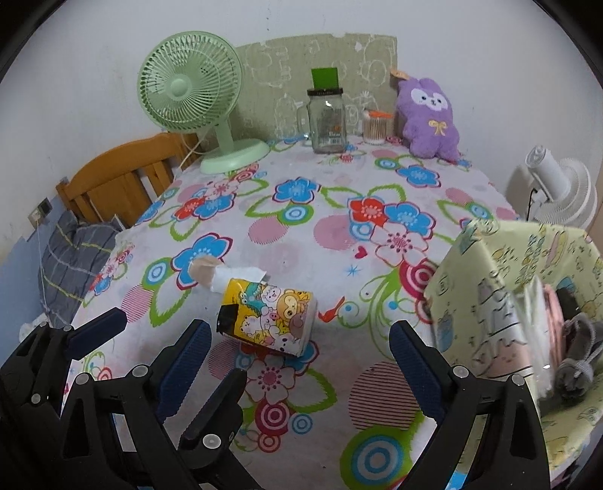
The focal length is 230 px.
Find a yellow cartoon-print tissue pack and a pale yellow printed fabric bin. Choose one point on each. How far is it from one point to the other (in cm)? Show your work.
Yellow cartoon-print tissue pack: at (258, 313), depth ≈ 17.6 cm
Pale yellow printed fabric bin: at (472, 336), depth ≈ 10.1 cm
Gap in the image plane ≈ 13.1 cm
Depth gap = 17.6 − 10.1 = 7.5 cm
Distance = √(gap in the image plane² + depth gap²) = √(13.1² + 7.5²) = 15.1 cm
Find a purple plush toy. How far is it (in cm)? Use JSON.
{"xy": [430, 130], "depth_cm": 37.0}
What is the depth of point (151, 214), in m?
0.39
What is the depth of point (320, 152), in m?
0.45
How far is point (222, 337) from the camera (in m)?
0.20
